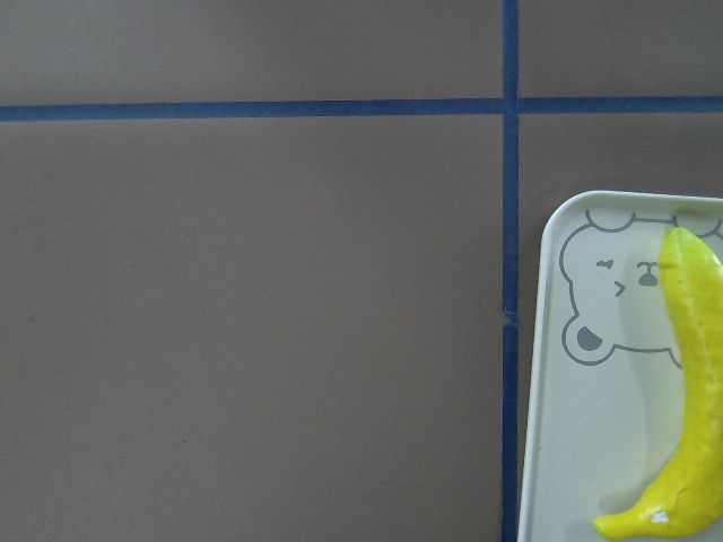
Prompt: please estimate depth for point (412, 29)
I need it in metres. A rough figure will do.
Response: 0.33 metres

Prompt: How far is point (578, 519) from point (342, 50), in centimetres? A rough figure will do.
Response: 34 centimetres

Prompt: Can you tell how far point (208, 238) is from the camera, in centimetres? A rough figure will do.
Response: 35 centimetres

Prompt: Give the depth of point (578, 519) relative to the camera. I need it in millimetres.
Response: 342 millimetres

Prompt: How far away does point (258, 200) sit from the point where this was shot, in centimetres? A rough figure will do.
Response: 34 centimetres

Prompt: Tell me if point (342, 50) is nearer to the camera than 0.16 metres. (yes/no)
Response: no

